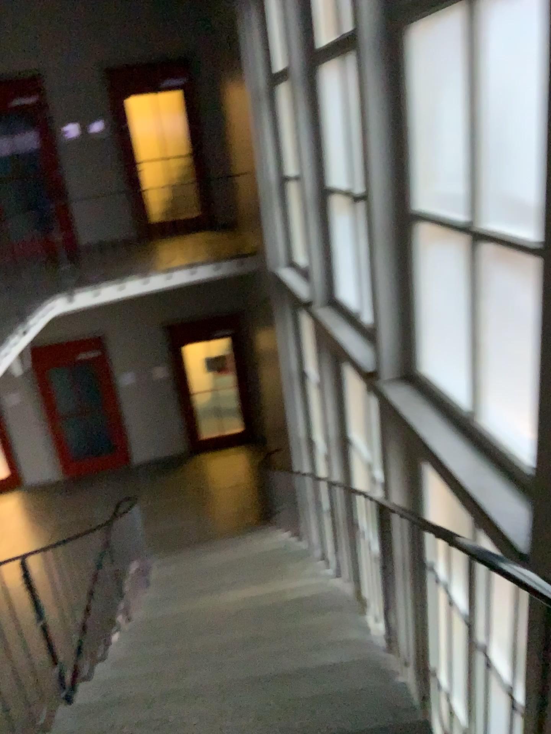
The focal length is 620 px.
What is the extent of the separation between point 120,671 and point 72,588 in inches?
24.4

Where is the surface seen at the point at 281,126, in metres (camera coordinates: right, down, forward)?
(0.05, -1.75, 4.63)

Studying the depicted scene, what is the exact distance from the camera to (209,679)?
10.0 ft

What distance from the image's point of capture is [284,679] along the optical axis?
292 centimetres

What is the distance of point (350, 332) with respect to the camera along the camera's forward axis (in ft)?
12.9

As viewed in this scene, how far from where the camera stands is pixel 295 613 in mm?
3963

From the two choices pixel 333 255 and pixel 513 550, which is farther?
pixel 333 255

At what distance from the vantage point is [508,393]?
2.32m

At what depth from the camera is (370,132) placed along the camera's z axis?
2.99 metres

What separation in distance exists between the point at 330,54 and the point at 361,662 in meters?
3.29

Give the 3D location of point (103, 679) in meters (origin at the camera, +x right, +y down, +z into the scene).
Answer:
(-0.90, 1.68, 3.23)

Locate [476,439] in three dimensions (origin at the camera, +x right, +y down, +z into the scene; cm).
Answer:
(88, 35, 269)

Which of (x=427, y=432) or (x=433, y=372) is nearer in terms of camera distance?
(x=427, y=432)

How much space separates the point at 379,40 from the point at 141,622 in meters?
3.93

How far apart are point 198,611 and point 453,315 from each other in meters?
2.97

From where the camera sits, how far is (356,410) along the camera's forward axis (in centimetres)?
376

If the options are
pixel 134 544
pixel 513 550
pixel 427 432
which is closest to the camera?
pixel 513 550

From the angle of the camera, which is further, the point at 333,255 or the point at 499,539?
the point at 333,255

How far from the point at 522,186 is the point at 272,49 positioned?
3196mm

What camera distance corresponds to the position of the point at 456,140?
2.75 metres

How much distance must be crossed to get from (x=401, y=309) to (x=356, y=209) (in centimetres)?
146

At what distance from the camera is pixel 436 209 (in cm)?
297

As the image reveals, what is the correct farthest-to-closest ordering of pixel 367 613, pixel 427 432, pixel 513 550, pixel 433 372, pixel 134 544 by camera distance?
pixel 134 544, pixel 367 613, pixel 433 372, pixel 427 432, pixel 513 550
